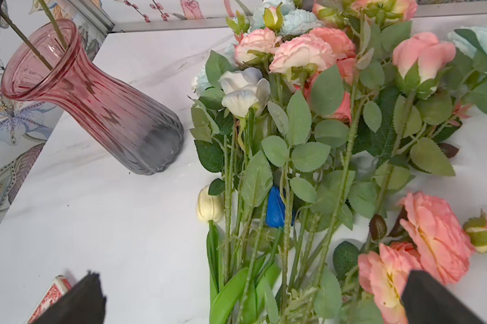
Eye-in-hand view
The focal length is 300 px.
Prompt: Would nudging the camera leftward bring the pink-grey vase closer to the middle of the view?
Response: yes

Prompt: For an arm entering from the right edge of the camera's view, which of the pink-grey vase or the white flower at 245,85 is first in line?
Response: the white flower

